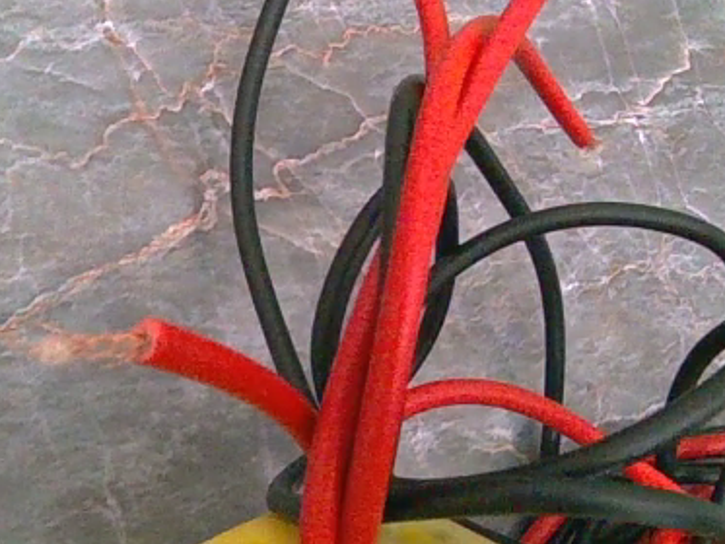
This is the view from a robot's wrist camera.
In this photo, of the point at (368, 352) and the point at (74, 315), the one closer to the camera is the point at (368, 352).
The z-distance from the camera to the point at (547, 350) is 13 centimeters.
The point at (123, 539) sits 11 centimeters from the camera.
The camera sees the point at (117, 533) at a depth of 11 centimeters.
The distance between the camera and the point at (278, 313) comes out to 11 centimeters.
